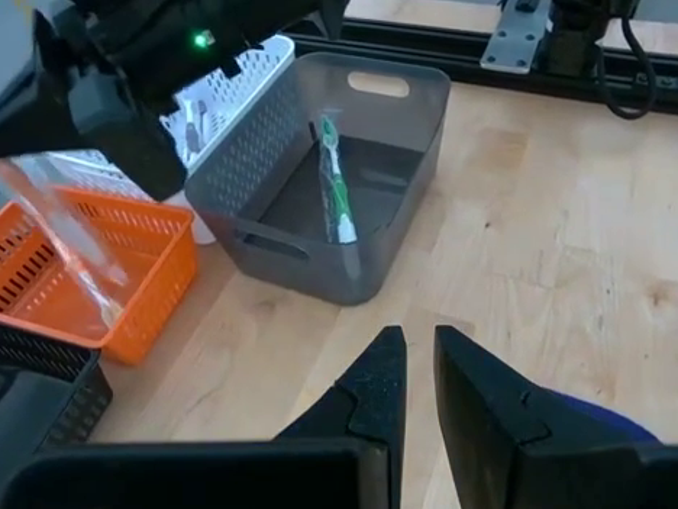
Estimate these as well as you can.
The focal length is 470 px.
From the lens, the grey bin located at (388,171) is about 41.7cm away.
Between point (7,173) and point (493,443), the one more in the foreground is point (493,443).
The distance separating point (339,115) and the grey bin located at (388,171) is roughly 7.5cm.
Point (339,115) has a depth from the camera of 44.0cm.
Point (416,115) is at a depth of 40.3cm.
